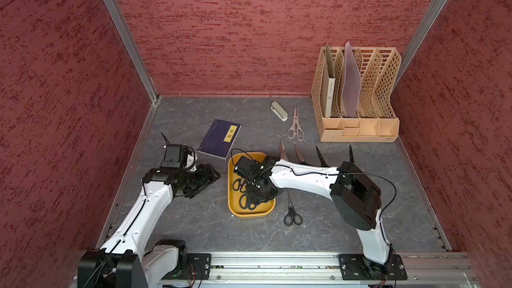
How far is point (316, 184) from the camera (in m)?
0.543
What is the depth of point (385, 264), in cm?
63.2
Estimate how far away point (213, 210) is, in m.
0.873
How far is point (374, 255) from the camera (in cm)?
62.4
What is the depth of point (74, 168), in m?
0.729
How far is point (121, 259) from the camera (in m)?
0.403
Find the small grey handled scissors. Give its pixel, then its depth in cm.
(292, 217), 85.3 cm
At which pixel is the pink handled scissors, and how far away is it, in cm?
(296, 131), 108.4 cm
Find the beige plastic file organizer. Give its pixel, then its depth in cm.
(351, 90), 104.8 cm
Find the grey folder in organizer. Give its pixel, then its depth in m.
(350, 90), 1.047 m
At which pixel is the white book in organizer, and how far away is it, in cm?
(330, 80), 88.0 cm
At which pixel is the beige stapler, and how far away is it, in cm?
(275, 108), 114.7 cm
